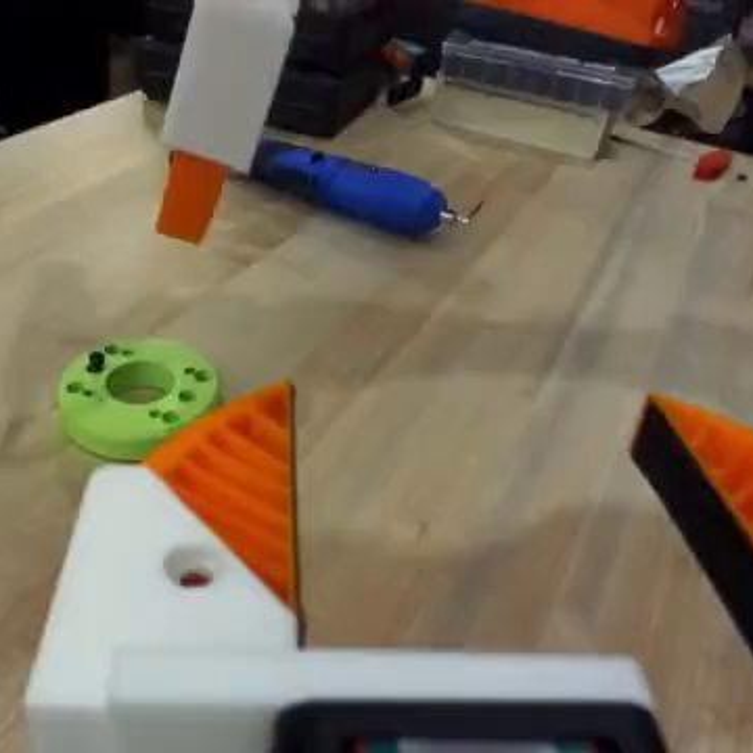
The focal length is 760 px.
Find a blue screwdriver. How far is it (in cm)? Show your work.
Location: (373, 195)
Edges: (351, 219), (369, 166)
Size in the image = sqrt((369 - 351)^2 + (219 - 166)^2) = 56 px
Physical size: about 4.5 cm
Distance from the camera = focal length * physical size / size in the image = 760 * 4.5 / 56 = 61.1 cm
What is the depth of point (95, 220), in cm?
61.1
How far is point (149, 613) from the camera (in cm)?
11.5
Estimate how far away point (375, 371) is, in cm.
48.0
